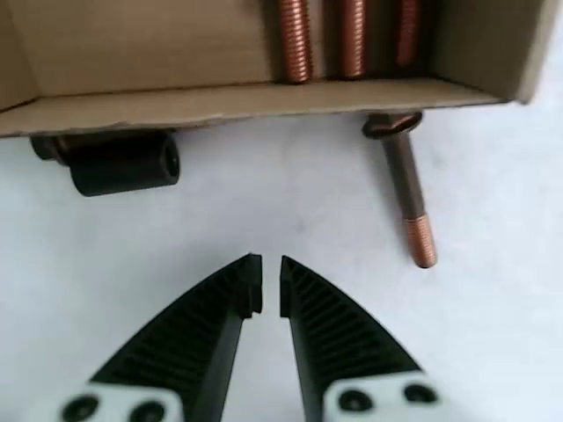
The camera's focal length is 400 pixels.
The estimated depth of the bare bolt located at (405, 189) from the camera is one hundred fifty-four millimetres.
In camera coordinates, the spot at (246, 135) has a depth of one hundred fifty-five millimetres.
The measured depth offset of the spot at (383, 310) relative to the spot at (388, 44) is fifty-six millimetres.
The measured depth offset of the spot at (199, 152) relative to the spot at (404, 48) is twenty-nine millimetres.
